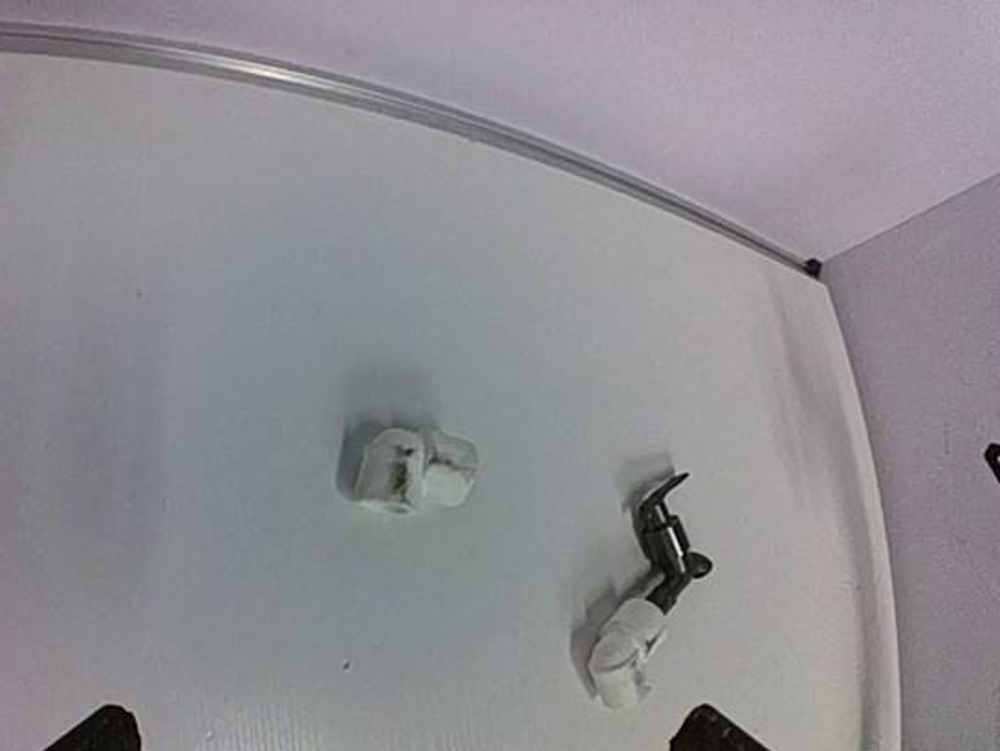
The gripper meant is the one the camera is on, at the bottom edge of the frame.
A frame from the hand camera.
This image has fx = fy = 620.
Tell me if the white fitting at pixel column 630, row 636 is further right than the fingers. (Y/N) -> Y
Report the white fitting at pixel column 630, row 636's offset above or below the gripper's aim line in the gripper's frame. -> down by 18.2 cm
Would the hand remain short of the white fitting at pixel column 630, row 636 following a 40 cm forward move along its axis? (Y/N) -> N
